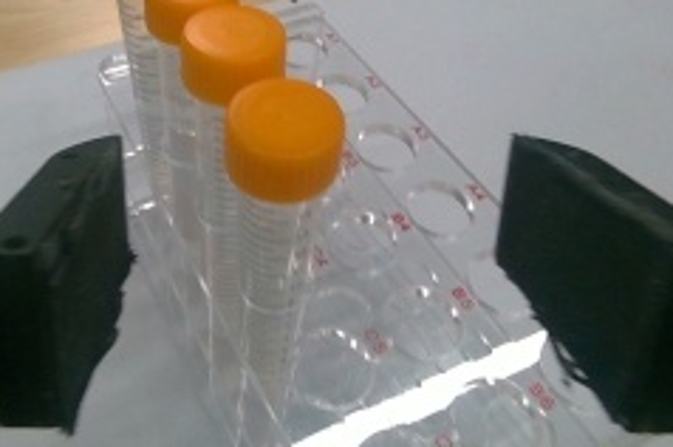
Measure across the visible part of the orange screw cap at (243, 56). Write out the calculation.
Actual size ≈ 1.9 cm
Opposite edges: (182, 56), (284, 56)
Size in the image = 284 - 182 = 102 px
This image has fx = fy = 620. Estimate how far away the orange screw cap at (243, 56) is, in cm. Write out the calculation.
Depth = focal length · actual size / size in the image = 620 · 1.9 / 102 = 11.5 cm
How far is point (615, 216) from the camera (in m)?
0.08
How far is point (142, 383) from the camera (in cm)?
19.6
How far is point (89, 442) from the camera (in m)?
0.18
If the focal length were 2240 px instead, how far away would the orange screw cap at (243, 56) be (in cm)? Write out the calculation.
Depth = focal length · actual size / size in the image = 2240 · 1.9 / 102 = 41.7 cm
